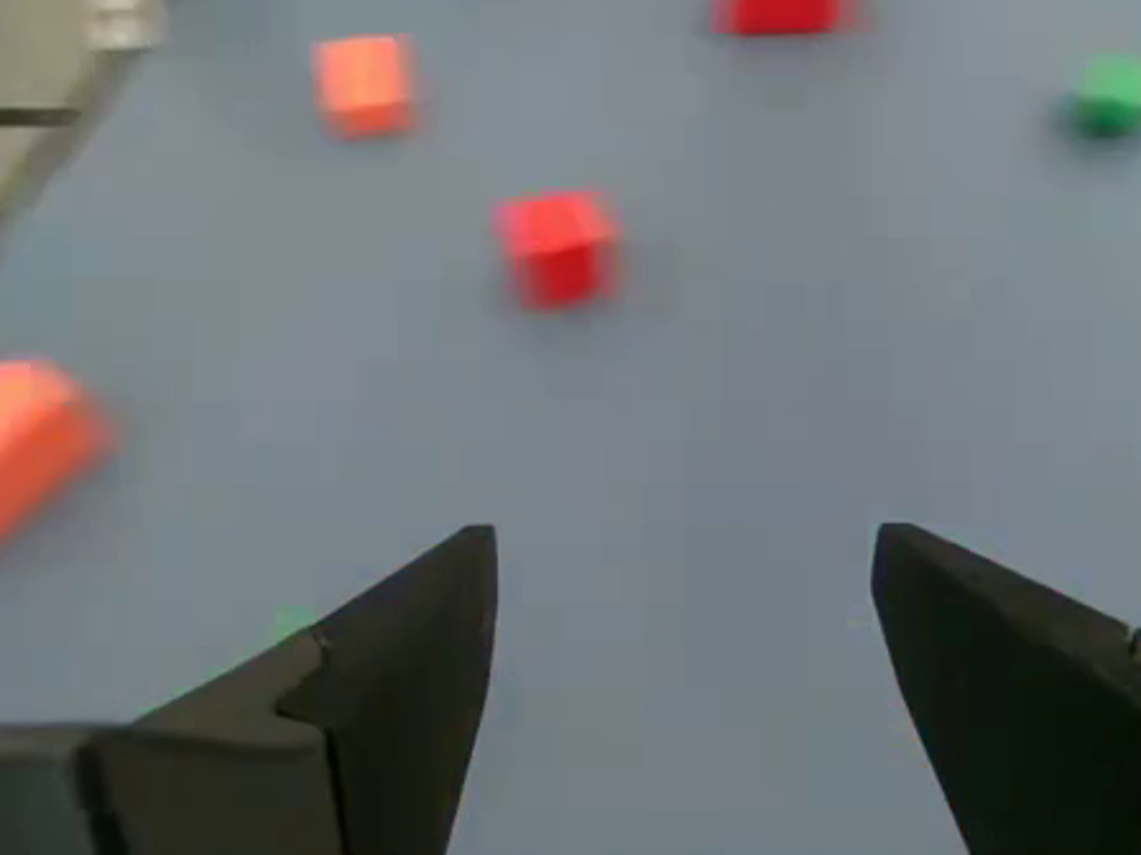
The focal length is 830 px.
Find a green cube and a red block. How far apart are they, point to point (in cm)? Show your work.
Green cube: pixel (1126, 90), depth ≈ 34.3 cm
Red block: pixel (555, 223), depth ≈ 29.2 cm
Offset in the image plane ≈ 24.6 cm
Depth offset = 34.3 − 29.2 = 5.1 cm
Straight-line distance = √(offset in the image plane² + depth offset²) = √(24.6² + 5.1²) = 25.1 cm
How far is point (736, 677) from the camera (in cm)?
22.4
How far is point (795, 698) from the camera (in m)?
0.221
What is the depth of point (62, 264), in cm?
33.2
